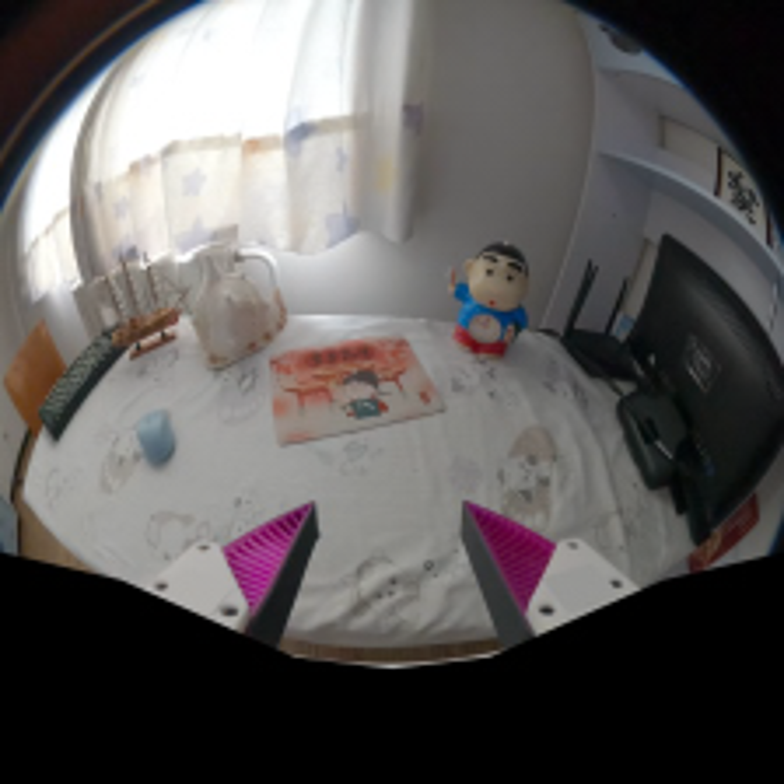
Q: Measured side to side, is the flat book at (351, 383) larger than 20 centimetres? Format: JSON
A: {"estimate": true}
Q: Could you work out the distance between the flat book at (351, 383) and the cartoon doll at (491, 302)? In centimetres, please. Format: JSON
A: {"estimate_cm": 27.2}
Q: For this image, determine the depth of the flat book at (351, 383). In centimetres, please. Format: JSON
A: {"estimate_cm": 50.2}
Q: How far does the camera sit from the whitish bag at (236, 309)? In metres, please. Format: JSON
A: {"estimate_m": 0.456}
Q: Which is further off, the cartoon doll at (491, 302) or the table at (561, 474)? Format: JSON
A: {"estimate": "cartoon doll"}
